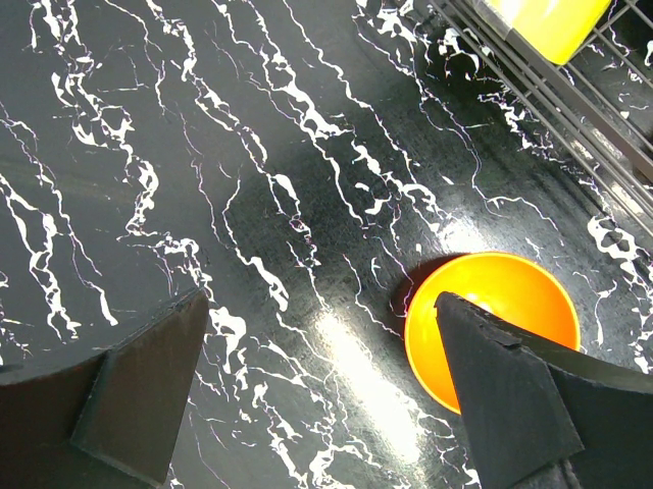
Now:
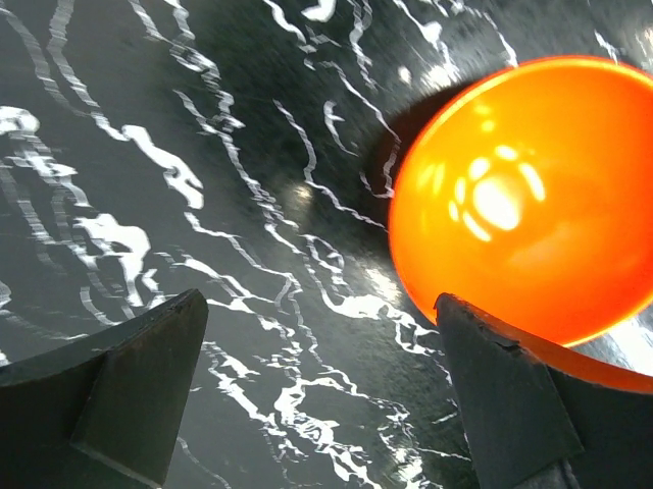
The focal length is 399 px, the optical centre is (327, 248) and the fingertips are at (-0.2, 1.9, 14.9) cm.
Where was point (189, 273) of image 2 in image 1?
[268, 353]
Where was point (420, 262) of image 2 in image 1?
[422, 355]
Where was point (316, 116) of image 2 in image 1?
[365, 264]
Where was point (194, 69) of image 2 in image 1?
[297, 231]
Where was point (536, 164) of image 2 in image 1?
[493, 306]
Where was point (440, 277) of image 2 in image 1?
[435, 369]
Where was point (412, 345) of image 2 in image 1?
[415, 426]
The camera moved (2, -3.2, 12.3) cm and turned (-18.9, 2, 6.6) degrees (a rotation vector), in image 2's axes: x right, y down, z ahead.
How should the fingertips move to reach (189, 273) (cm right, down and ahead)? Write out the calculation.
Match in image 1: (268, 353)
Lens distortion: small
Without the rotation = (268, 353) rotated by (18.9, -2, -6.6) degrees = (260, 226)
Shift in x = 260 - 189 = 71 px
Pixels from centre = 260 - 327 = -67 px
Depth = (focal length * move right - pixels from centre * move ahead) / shift = (399 * 2 - (-67) * 12.3) / 71 = (798 - (-824.1)) / 71 = 1622.1 / 71 = 22.8 cm
Right of the camera = (x - centre x) * depth / focal length = (189 - 327) * 22.8 / 399 = -7.9 cm
Down from the camera = (y - centre y) * depth / focal length = (273 - 248) * 22.8 / 399 = 1.4 cm
Offset = (right, down, depth) - fingertips = (-7.9, 1.4, 22.8) - (-0.2, 1.9, 14.9) = (-7.7, -0.5, 7.9) cm
Between the fingers? no
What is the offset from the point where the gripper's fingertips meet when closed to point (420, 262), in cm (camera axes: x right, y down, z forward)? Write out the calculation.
Match in image 1: (422, 355)
Lens distortion: small
Without the rotation = (422, 355) rotated by (18.9, -2, -6.6) degrees = (409, 211)
Shift in y = 211 - 262 = -51 px
Pixels from centre = 211 - 248 = -37 px
Depth = (focal length * move down - pixels from centre * move ahead) / shift = (399 * (-3.2) - (-37) * 12.3) / (-51) = (-1276.8 - (-455.1)) / (-51) = -821.7 / (-51) = 16.1 cm
Right of the camera = (x - centre x) * depth / focal length = (420 - 327) * 16.1 / 399 = 3.8 cm
Down from the camera = (y - centre y) * depth / focal length = (262 - 248) * 16.1 / 399 = 0.6 cm
Offset = (right, down, depth) - fingertips = (3.8, 0.6, 16.1) - (-0.2, 1.9, 14.9) = (4.0, -1.3, 1.2) cm
Between the fingers? no
